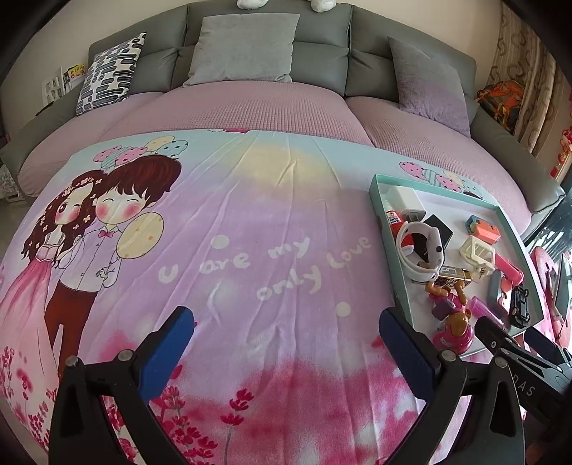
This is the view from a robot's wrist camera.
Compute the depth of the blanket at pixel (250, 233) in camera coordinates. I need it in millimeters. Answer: Approximately 224 mm.
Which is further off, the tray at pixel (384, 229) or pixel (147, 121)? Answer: Pixel (147, 121) is more distant.
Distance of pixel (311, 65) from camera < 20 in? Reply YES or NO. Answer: NO.
